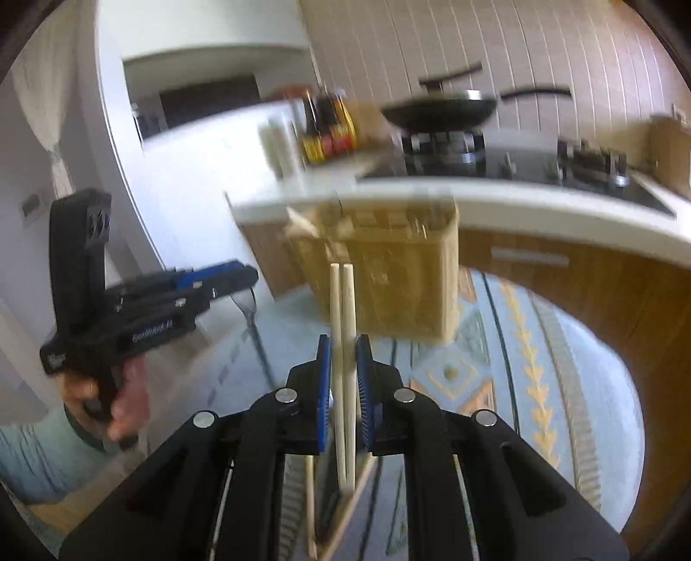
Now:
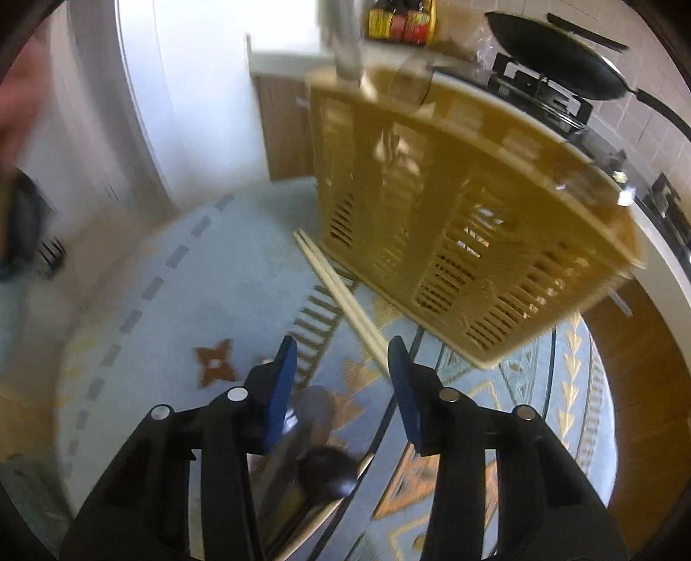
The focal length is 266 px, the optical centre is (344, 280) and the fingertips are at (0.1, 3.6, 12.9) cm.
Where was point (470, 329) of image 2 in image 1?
[417, 322]
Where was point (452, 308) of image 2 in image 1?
[400, 315]
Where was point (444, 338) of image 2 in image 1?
[409, 335]
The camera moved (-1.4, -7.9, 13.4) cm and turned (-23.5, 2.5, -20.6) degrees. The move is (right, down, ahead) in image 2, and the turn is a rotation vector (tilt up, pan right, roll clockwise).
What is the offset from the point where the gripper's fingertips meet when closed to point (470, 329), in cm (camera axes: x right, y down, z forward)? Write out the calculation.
In image 1: (417, 322)
Lens distortion: small
Without the rotation = (417, 322) rotated by (23.5, -2.5, 20.6) degrees = (405, 235)
Disparity in y = 235 - 329 = -94 px
Pixels from centre = 235 - 280 = -45 px
Depth = (focal length × move down - pixels from centre × move ahead) / disparity = (266 × (-7.9) - (-45) × 13.4) / (-94) = (-2101.4 - (-603)) / (-94) = -1498.4 / (-94) = 15.9 cm
Right of the camera ≈ 8.2 cm
Down from the camera ≈ 3.2 cm
From the fingertips = (right, down, depth) - fingertips = (8.2, 3.2, 15.9) - (0.1, 3.6, 12.9) = (8.1, -0.4, 3.0) cm
Is that point where the fingertips would close? no
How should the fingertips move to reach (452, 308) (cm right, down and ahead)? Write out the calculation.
In image 1: (400, 315)
Lens distortion: small
Without the rotation = (400, 315) rotated by (23.5, -2.5, 20.6) degrees = (393, 222)
Disparity in y = 222 - 308 = -86 px
Pixels from centre = 222 - 280 = -58 px
Depth = (focal length × move down - pixels from centre × move ahead) / disparity = (266 × (-7.9) - (-58) × 13.4) / (-86) = (-2101.4 - (-777.2)) / (-86) = -1324.2 / (-86) = 15.4 cm
Right of the camera ≈ 6.6 cm
Down from the camera ≈ 1.7 cm
From the fingertips = (right, down, depth) - fingertips = (6.6, 1.7, 15.4) - (0.1, 3.6, 12.9) = (6.5, -1.9, 2.5) cm
Is that point where the fingertips would close? no
